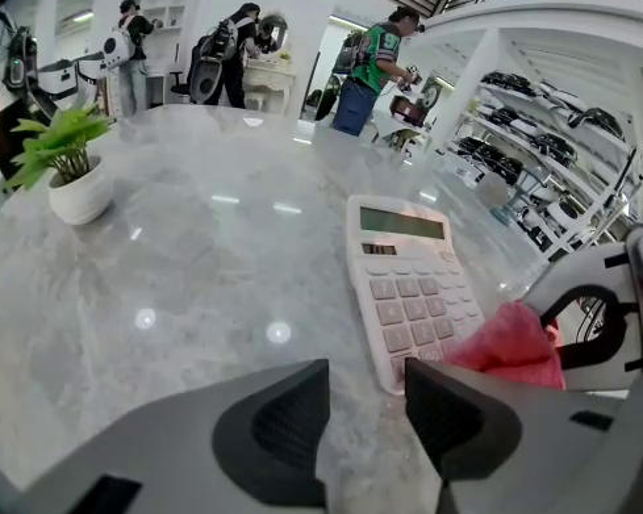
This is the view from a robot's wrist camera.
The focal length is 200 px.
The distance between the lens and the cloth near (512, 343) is 7.2cm.
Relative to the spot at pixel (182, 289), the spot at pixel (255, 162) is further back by 13.4cm.
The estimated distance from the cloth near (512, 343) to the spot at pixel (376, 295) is 8.9cm.
